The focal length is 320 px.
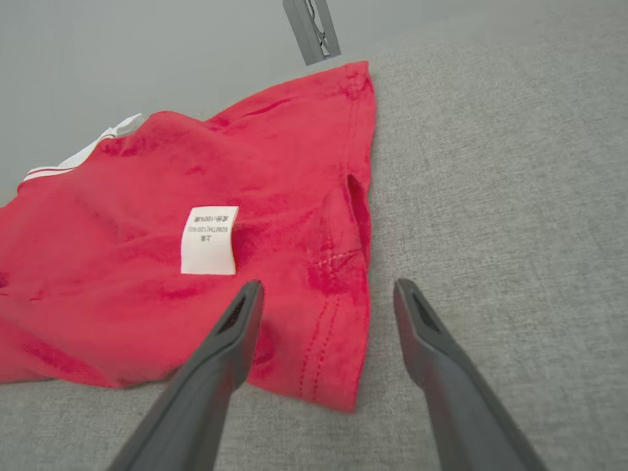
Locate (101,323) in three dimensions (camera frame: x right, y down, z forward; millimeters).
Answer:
(-98, 40, 147)

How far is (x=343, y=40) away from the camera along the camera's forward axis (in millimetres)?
561

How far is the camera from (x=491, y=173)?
0.143 metres

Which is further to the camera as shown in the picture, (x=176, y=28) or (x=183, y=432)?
(x=176, y=28)

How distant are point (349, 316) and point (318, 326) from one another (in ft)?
0.038

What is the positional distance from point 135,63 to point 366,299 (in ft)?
2.241

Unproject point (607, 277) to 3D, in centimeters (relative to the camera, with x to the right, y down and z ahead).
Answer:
(9.6, 1.3, 9.9)

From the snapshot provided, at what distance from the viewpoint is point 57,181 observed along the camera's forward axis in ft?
0.882

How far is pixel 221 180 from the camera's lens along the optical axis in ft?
0.660

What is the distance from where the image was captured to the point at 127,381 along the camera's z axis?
135 mm

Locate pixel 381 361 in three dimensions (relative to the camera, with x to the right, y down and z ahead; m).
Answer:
(0.023, 0.044, 0.107)

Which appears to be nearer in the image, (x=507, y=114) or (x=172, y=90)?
(x=507, y=114)

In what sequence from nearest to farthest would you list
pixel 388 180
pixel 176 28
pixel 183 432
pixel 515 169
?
pixel 183 432 < pixel 515 169 < pixel 388 180 < pixel 176 28

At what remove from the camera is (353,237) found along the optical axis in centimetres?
12.6

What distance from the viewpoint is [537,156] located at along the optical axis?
0.460ft

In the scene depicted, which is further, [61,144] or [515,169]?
[61,144]

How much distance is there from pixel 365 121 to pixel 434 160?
0.175ft

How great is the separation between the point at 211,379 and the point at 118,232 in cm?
16.8

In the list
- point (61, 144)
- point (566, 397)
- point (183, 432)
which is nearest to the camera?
point (183, 432)

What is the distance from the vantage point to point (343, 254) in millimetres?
124

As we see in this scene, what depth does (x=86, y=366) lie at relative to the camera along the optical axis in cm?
14.4

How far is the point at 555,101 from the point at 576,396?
14.4 cm

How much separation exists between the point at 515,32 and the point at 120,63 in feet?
2.108
